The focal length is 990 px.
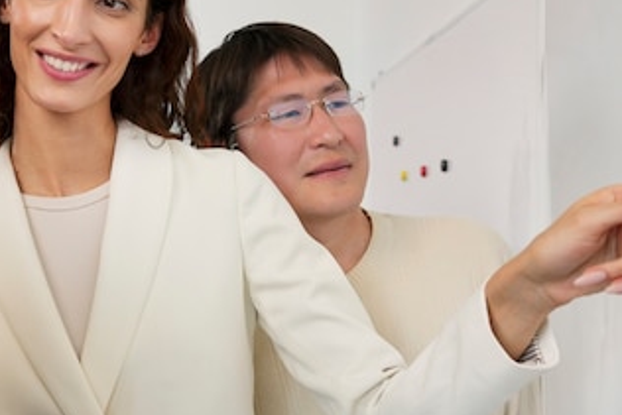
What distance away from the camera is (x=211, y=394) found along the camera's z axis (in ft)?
3.95

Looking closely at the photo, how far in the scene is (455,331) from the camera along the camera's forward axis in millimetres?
1048

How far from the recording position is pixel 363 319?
3.87 feet

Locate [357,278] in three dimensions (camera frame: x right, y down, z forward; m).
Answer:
(0.07, 0.11, 1.50)

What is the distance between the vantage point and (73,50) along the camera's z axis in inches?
47.6

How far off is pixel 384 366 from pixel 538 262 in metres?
0.24

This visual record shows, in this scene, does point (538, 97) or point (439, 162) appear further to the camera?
point (439, 162)

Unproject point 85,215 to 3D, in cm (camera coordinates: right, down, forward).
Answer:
(-29, 1, 126)

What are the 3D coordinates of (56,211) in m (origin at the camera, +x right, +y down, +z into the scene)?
(-0.33, 0.01, 1.26)

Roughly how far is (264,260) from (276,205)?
0.08 m

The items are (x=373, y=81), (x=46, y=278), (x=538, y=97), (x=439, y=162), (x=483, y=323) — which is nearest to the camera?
(x=483, y=323)

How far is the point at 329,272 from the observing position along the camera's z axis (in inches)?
47.1

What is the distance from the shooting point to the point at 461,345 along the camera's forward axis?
1.03 meters

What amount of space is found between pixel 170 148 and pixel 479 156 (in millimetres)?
704

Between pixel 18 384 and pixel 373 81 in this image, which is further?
pixel 373 81

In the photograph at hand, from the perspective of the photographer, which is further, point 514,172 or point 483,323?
point 514,172

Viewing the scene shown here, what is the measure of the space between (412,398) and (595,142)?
47 cm

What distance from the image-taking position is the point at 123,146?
1.29 m

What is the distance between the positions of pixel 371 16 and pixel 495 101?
133 cm

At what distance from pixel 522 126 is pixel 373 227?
11.1 inches

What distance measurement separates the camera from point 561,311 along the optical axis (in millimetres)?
1438

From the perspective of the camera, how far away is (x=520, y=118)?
1.59 metres

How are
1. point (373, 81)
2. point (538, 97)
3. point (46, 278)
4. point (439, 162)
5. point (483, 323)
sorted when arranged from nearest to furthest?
1. point (483, 323)
2. point (46, 278)
3. point (538, 97)
4. point (439, 162)
5. point (373, 81)
